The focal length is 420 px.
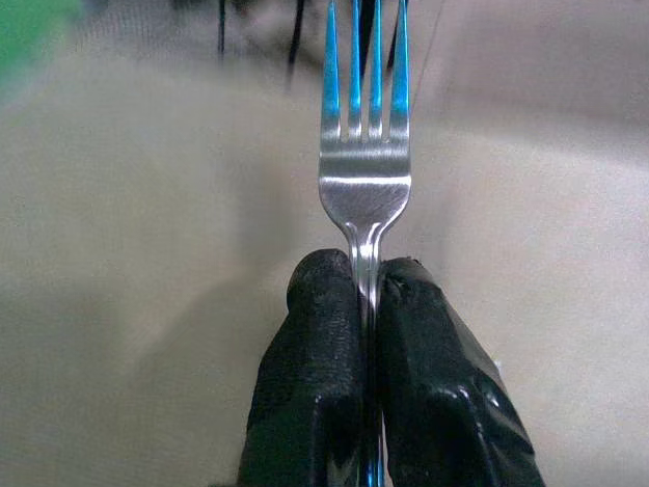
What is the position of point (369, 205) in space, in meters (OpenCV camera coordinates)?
(0.012, -0.010, 0.109)

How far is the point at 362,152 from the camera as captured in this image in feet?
0.371

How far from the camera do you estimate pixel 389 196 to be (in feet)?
0.359

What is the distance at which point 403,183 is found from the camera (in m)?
0.110

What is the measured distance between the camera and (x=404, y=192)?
109 mm

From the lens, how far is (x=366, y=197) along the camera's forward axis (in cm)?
11.0

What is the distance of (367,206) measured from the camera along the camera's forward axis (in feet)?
0.358

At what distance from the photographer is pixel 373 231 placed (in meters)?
0.106

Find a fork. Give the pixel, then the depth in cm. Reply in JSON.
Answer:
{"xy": [363, 166], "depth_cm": 11.2}

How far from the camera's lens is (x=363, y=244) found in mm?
103
